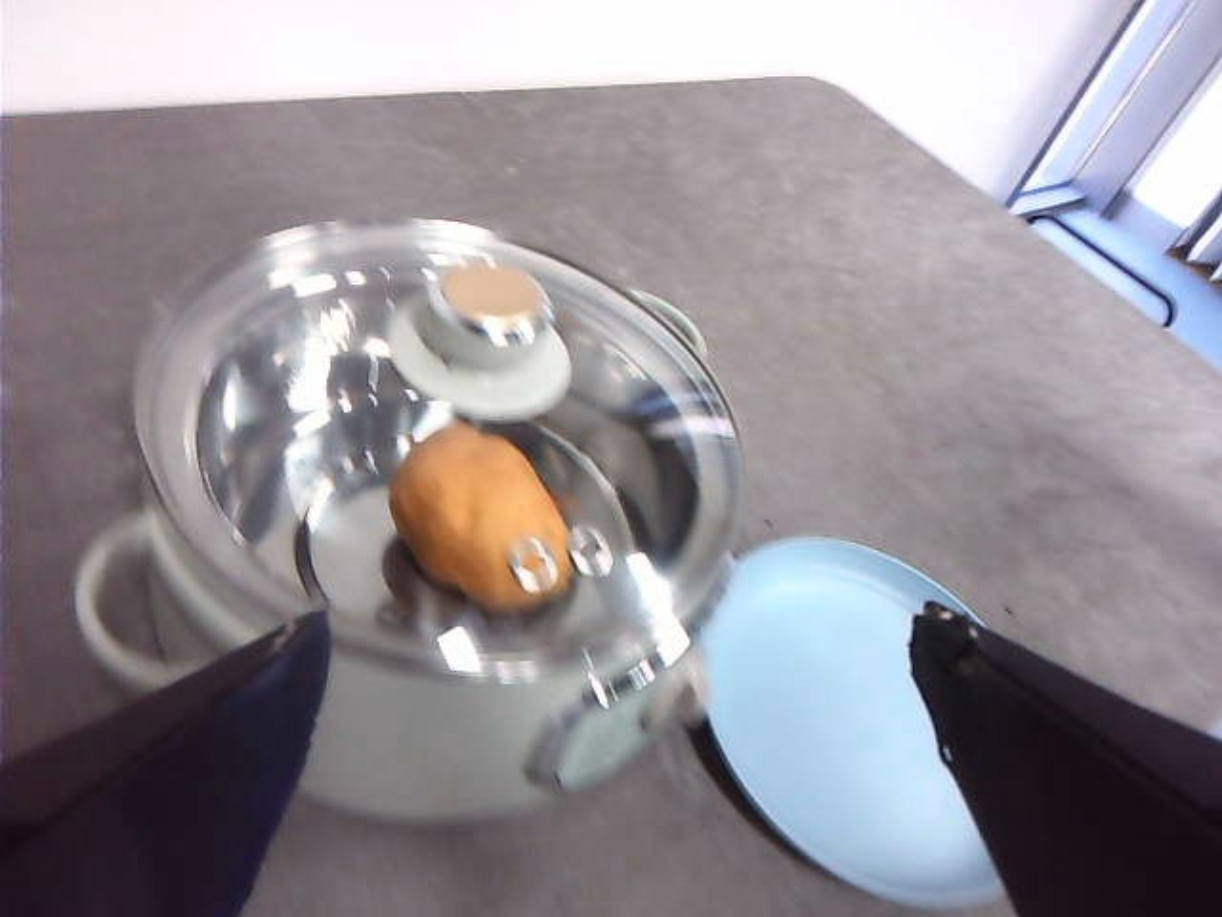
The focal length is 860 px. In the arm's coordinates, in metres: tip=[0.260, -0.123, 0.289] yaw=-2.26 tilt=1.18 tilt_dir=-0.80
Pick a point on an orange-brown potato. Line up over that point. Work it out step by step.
Orange-brown potato: pixel (474, 512)
Spot straight below the gripper: below the image
Gap right in the image ≈ -0.023 m
Gap up in the image ≈ 0.171 m
Image right, in the arm's axes = (cos(yaw), sin(yaw)) = (cos(-2.26), sin(-2.26)) = (-0.636, -0.772)
Image up, in the arm's axes = (-sin(yaw), cos(yaw)) = (0.772, -0.636)
Move = gap right × image right + gap up × image up = -0.023 × (-0.636, -0.772) + 0.171 × (0.772, -0.636) = (0.147, -0.091) m
Target = tip + move = (0.260, -0.123) + (0.147, -0.091) = (0.407, -0.214) m
Distance to move = √(0.147² + (-0.091)²) = 0.173 m
Lined up before the move (within 0.02 m)? 0.173 ≥ 0.02, so no
